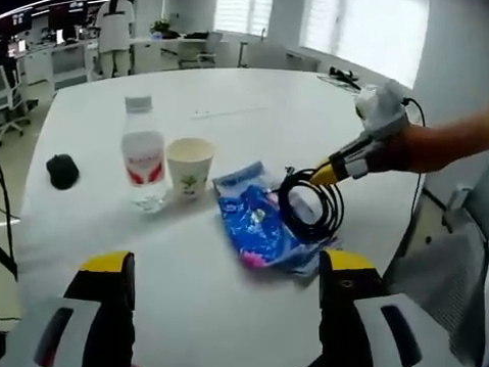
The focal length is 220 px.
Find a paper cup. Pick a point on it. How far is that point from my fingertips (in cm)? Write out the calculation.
Where the fingertips would meet: at (221, 242), depth ≈ 12.4 cm
Paper cup: at (189, 154), depth ≈ 31.8 cm
Forward = object depth − fingertip depth = 31.8 − 12.4 = 19.4 cm
Right of the fingertips ≈ -5.2 cm
Down from the fingertips ≈ -5.7 cm
Distance = √(forward² + right² + down²) = √(19.4² + (-5.2)² + (-5.7)²) = 20.9 cm
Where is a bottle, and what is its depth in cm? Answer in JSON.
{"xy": [143, 144], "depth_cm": 24.6}
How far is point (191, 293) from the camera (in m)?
0.22
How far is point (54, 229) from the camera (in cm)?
24.5
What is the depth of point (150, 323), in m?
0.18
